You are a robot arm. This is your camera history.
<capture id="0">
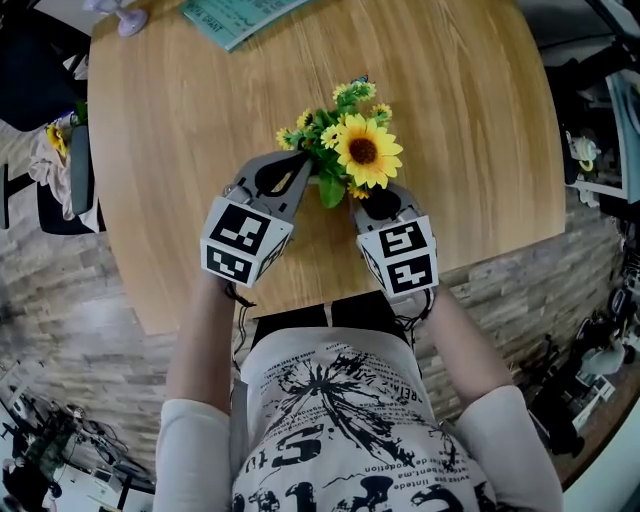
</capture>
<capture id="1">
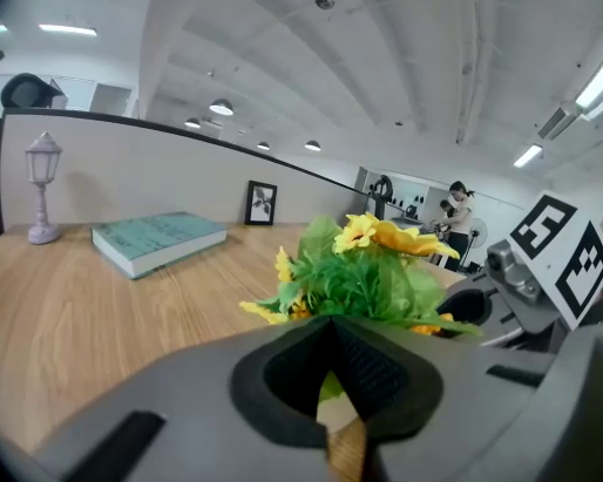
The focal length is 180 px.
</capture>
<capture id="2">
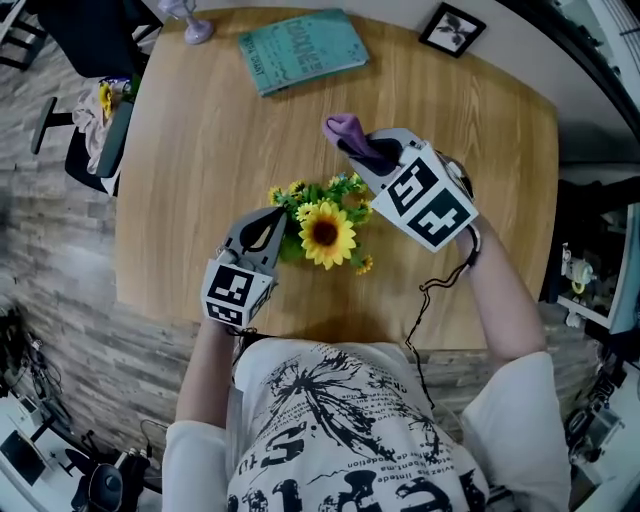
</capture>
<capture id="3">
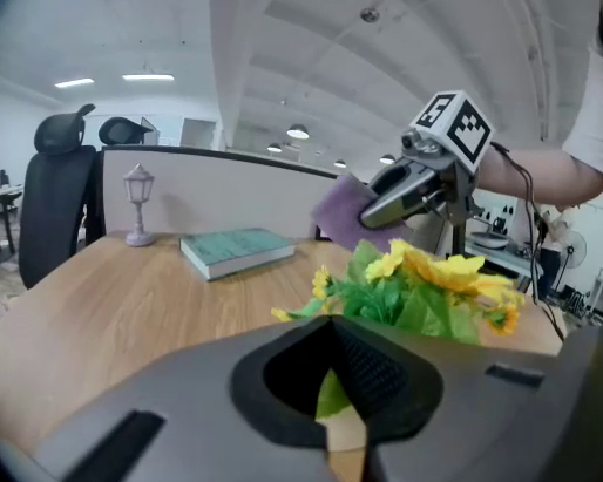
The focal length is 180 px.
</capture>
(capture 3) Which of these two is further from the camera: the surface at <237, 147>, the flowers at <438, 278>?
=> the surface at <237, 147>
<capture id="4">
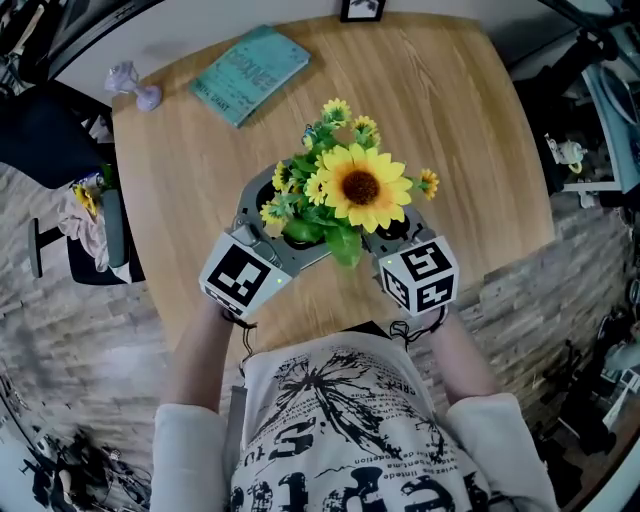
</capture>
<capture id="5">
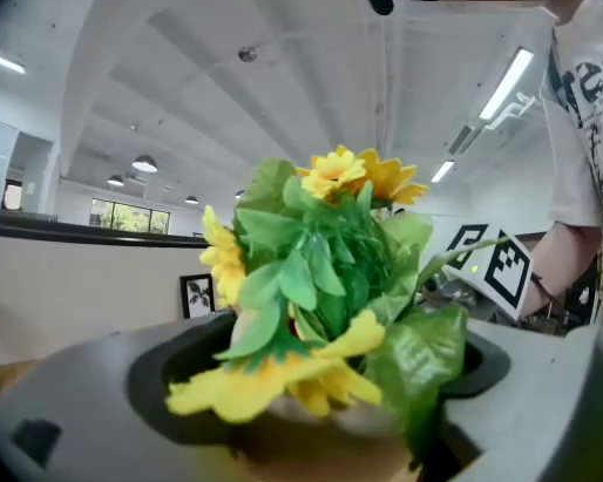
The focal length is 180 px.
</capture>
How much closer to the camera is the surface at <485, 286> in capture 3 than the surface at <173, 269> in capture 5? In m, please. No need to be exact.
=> 0.4 m
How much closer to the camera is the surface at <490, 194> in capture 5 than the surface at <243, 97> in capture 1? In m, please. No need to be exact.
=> 1.4 m
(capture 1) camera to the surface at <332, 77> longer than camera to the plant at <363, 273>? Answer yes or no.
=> yes
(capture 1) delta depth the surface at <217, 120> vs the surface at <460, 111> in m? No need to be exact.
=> 2.8 m
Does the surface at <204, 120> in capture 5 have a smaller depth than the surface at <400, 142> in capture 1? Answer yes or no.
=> yes
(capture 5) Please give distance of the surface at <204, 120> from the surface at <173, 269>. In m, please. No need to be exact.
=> 4.2 m
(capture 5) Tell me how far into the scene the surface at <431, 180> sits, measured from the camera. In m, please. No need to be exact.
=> 4.3 m
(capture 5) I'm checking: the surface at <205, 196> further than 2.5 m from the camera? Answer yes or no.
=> yes
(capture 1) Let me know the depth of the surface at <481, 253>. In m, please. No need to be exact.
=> 3.6 m
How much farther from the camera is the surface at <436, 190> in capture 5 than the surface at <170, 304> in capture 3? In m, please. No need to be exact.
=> 4.1 m
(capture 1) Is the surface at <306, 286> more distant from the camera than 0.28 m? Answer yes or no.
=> no
